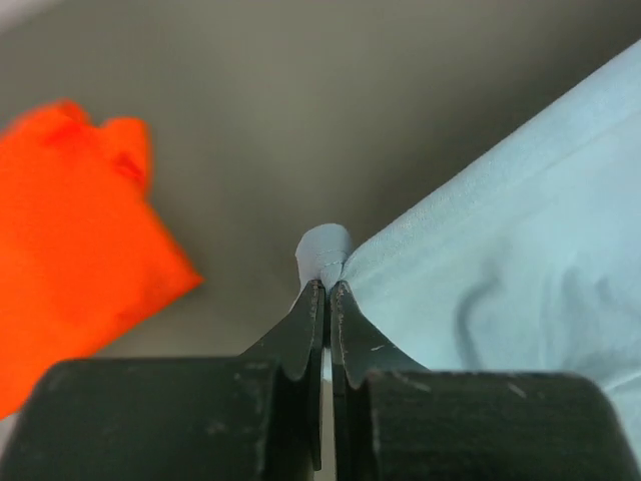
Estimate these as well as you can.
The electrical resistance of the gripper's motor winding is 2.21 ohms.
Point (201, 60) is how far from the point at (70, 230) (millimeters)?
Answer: 192
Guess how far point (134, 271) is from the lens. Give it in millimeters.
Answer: 313
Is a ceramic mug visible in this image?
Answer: No, there is no mug.
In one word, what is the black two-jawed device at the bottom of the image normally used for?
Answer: Gripping
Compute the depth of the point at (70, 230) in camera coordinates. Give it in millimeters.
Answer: 315
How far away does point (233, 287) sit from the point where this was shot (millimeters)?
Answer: 347
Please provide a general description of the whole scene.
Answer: A black two-fingered gripper is pinching the edge of a light blue piece of fabric over a plain greyish surface. A bright orange-red piece of fabric lies on the left, slightly out of focus.
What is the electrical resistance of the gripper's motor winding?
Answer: The electrical resistance of the gripper's motor winding is 2.21 ohms.
